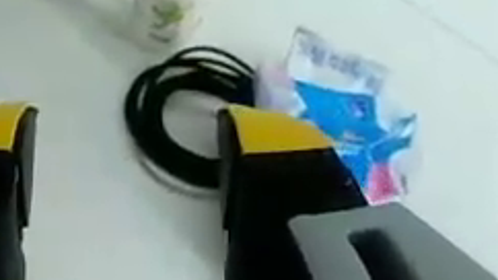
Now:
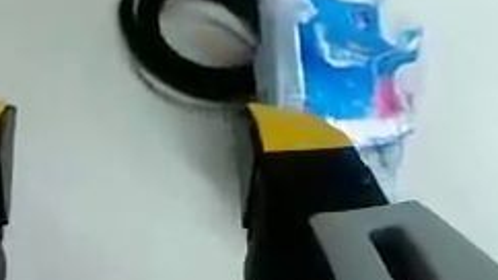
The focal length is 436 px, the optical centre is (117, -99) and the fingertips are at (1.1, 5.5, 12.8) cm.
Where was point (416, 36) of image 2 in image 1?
[410, 122]
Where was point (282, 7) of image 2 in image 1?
[276, 102]
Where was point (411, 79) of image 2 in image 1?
[405, 163]
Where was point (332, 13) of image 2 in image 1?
[327, 106]
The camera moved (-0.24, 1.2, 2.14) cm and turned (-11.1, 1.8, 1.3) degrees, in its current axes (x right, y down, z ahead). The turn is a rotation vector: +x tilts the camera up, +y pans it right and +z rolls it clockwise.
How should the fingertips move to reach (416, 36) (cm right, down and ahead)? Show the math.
Same point in image 1: (410, 122)
Lens distortion: too large to triangulate
Estimated depth ≈ 22.0 cm
Right of the camera ≈ 19.0 cm
Down from the camera ≈ 8.6 cm
From the fingertips = (right, down, depth) - fingertips = (19.0, 8.6, 22.0) - (1.1, 5.5, 12.8) = (17.9, 3.1, 9.2) cm
Between the fingers? no
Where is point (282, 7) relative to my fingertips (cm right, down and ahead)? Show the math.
Same point in image 1: (276, 102)
Lens distortion: too large to triangulate
Estimated depth ≈ 19.9 cm
Right of the camera ≈ 8.1 cm
Down from the camera ≈ 5.2 cm
From the fingertips = (right, down, depth) - fingertips = (8.1, 5.2, 19.9) - (1.1, 5.5, 12.8) = (7.0, -0.3, 7.1) cm
Between the fingers? no
